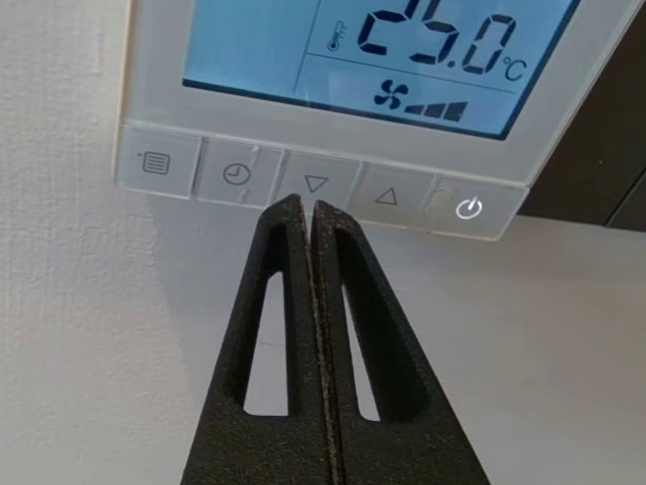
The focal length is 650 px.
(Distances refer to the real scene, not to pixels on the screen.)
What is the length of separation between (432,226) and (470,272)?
42mm

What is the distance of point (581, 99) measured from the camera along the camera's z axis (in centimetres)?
12.5

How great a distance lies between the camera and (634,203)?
0.506ft

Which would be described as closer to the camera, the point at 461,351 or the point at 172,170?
the point at 172,170

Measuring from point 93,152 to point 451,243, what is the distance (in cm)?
8.9

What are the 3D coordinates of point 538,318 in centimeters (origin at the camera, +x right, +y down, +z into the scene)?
(6.0, 2.1, 19.1)

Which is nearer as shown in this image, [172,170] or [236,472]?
[236,472]

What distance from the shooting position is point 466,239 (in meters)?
0.168

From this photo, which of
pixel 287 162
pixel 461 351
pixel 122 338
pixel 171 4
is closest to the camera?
pixel 171 4

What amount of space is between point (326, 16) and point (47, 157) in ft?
0.222

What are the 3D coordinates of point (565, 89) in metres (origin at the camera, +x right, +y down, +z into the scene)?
(0.044, -0.028, 0.123)

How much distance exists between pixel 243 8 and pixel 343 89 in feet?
0.076

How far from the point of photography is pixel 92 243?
0.151m

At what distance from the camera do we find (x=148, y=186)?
12.3 cm

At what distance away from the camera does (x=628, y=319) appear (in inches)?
7.78

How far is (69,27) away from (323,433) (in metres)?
0.088

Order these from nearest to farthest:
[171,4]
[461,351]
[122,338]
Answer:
[171,4], [122,338], [461,351]

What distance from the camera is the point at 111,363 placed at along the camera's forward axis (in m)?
0.179

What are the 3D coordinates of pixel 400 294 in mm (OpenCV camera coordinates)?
(20, 14, 176)

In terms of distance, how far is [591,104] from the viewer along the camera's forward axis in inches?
5.22

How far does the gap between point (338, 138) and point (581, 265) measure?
0.090 meters

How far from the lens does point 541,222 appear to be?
6.59 inches

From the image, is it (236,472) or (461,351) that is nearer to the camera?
(236,472)
